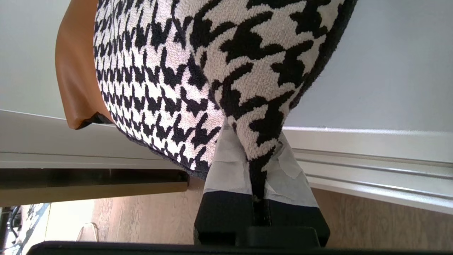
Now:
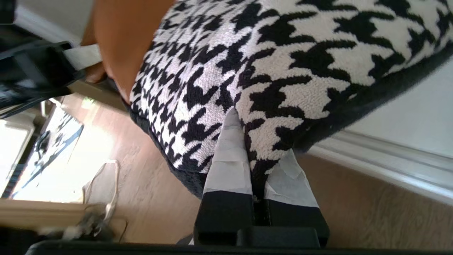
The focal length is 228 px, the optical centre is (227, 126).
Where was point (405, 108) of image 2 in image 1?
[338, 117]
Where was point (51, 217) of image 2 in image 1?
out of view
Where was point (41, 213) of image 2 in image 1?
out of view
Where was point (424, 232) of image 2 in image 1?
[392, 235]
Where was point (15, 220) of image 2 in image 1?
out of view
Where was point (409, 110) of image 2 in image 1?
[342, 118]
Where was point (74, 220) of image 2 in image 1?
out of view
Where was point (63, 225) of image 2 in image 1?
out of view
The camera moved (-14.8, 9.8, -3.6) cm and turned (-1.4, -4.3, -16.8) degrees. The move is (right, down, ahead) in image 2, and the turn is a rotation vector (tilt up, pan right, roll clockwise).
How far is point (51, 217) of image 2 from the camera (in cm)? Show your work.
Match in image 1: out of view, so can't triangulate
Depth ≈ 131.7 cm
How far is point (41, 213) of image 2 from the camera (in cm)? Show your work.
Match in image 1: out of view, so can't triangulate
Depth ≈ 128.2 cm
